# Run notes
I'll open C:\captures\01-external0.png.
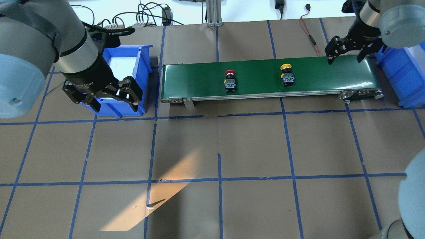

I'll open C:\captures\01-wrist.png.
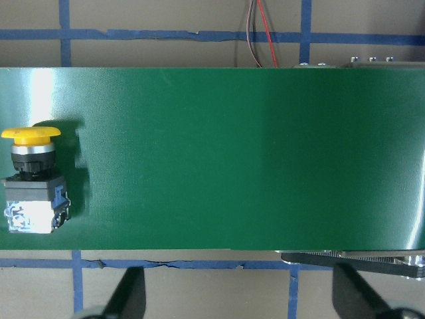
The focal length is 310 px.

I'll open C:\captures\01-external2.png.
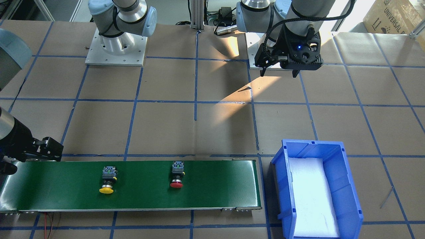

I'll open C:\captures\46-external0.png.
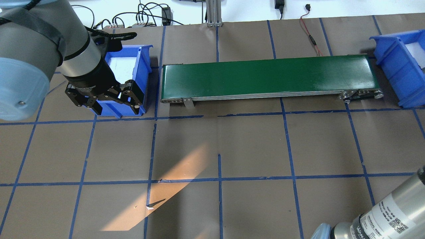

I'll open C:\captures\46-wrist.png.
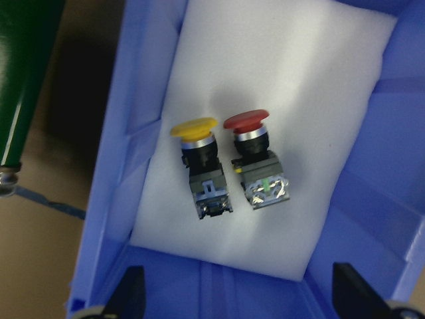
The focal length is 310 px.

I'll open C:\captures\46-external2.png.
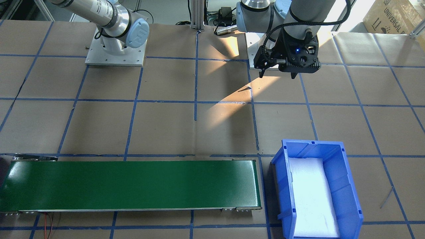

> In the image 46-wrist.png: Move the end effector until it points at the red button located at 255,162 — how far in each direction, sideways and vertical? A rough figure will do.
22mm right, then 44mm up.
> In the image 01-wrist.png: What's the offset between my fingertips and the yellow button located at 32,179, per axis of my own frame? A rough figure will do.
148mm left, then 34mm up, then 75mm forward.
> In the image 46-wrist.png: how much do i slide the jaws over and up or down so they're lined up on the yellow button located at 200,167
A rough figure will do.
23mm left, then 41mm up.
